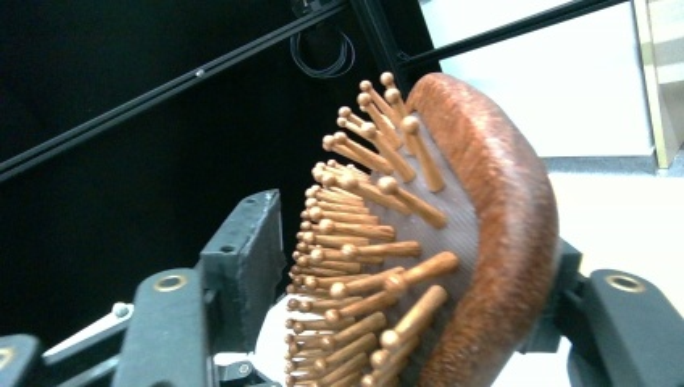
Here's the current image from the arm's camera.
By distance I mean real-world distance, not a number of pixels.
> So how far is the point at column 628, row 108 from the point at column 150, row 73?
1583 millimetres
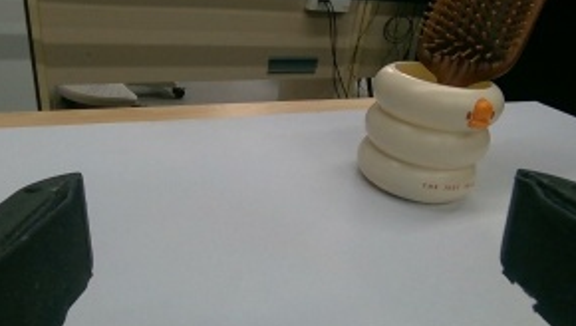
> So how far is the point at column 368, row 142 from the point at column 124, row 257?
227 millimetres
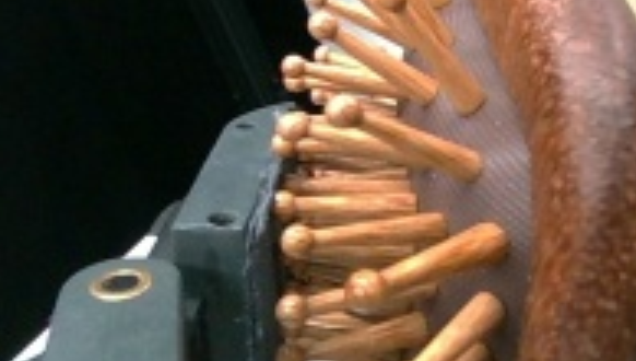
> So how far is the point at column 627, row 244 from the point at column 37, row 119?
1413 millimetres
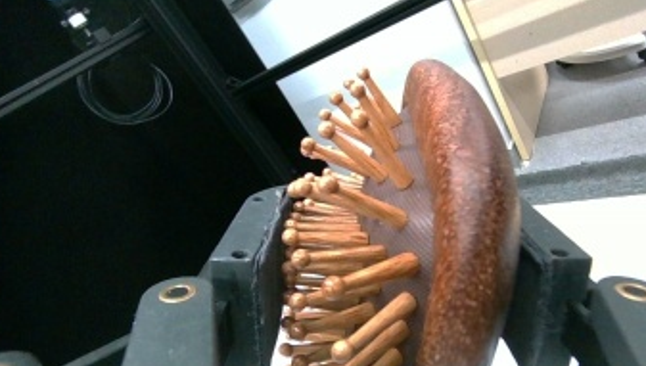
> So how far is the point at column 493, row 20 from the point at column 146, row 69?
1081 millimetres
